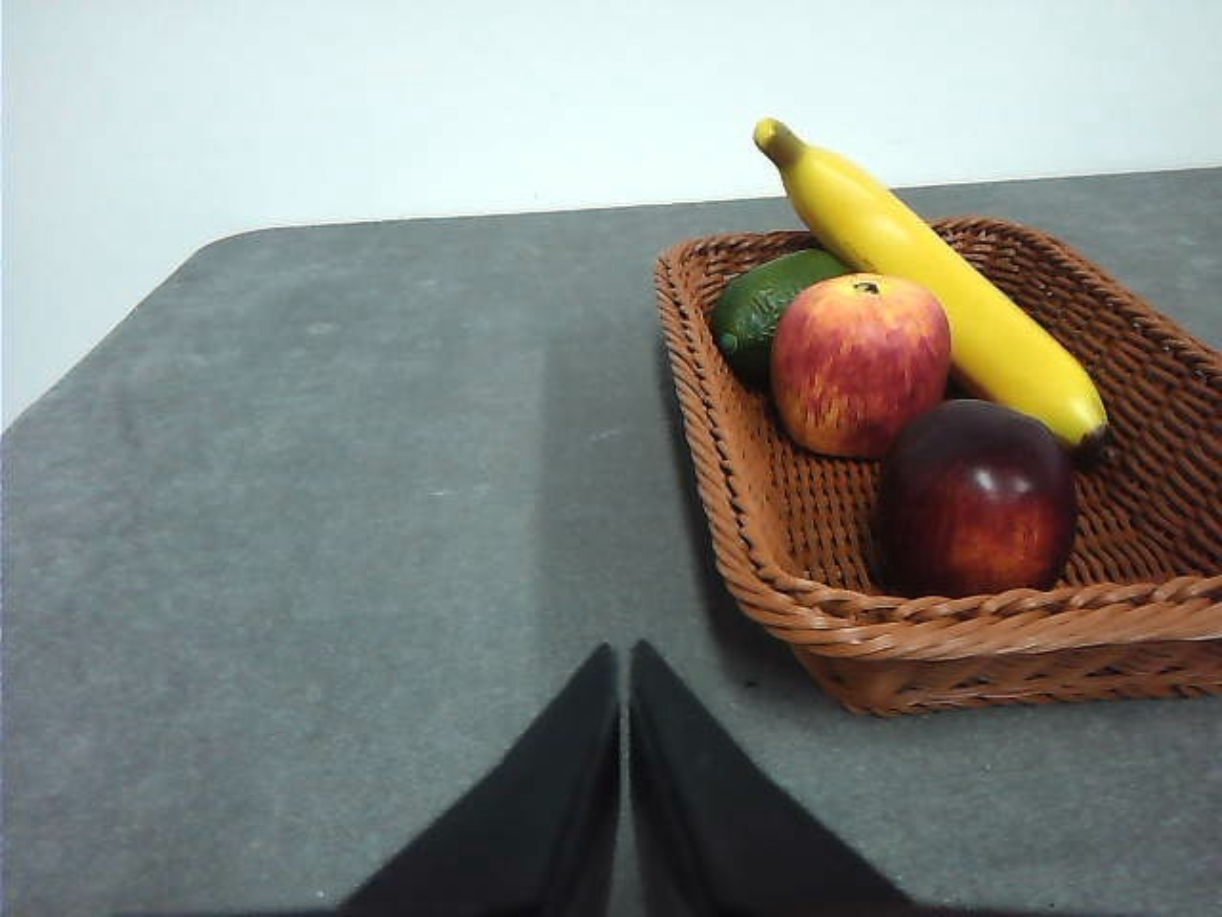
How much is the width of the apple near [863, 339]? I need it in mm. Answer: 67 millimeters
what is distance of the green fruit near [753, 300] to the camera
I need it in mm. Answer: 391 millimeters
Please report the distance between the lens and the yellow banana near [1012, 363]. I need it in mm. Answer: 350 millimeters
